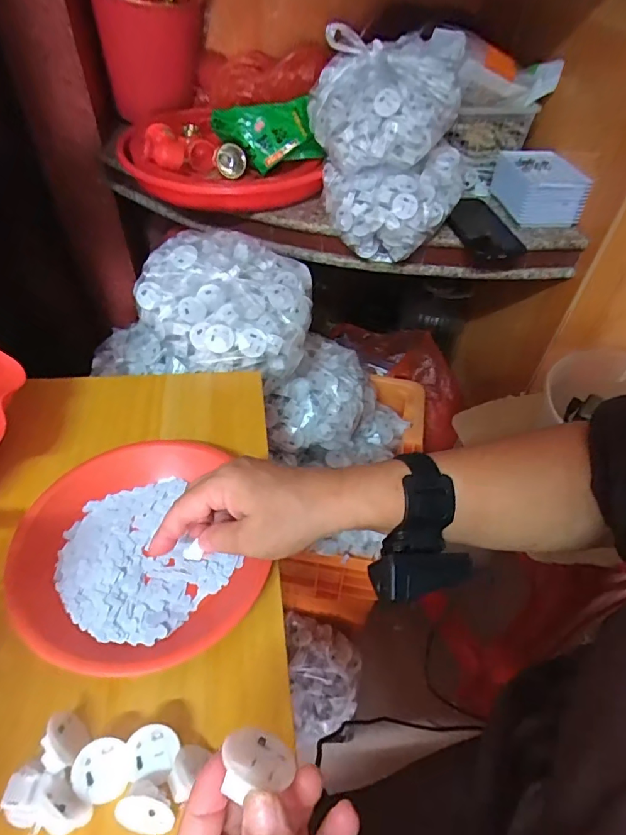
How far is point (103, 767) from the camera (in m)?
0.278
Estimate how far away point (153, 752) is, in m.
0.281
